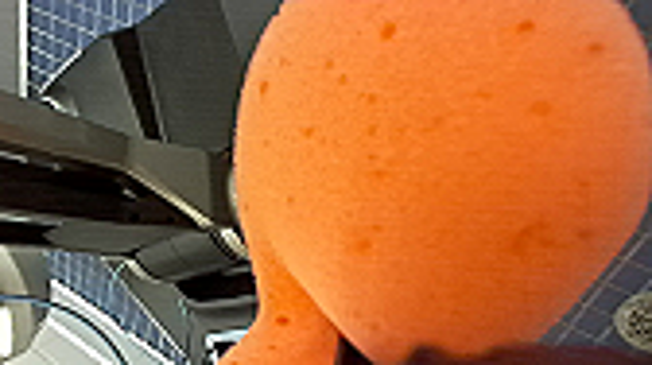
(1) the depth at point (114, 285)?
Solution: 102.7 centimetres
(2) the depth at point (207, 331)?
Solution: 48.8 centimetres
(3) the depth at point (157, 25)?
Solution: 49.7 centimetres
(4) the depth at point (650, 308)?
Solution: 56.6 centimetres
